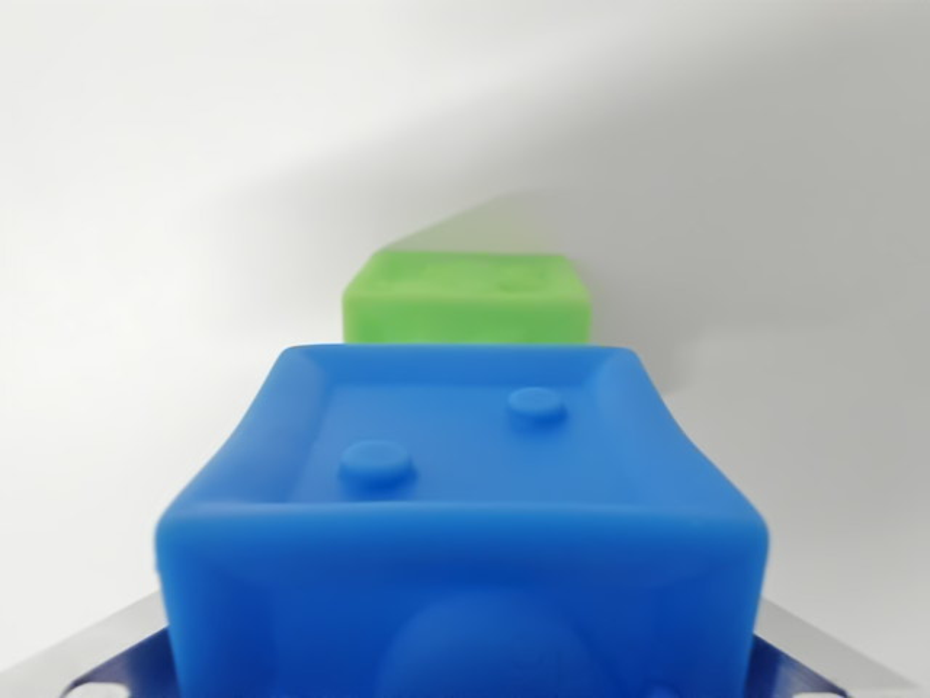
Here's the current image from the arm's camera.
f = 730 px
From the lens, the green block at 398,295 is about 153 millimeters away.
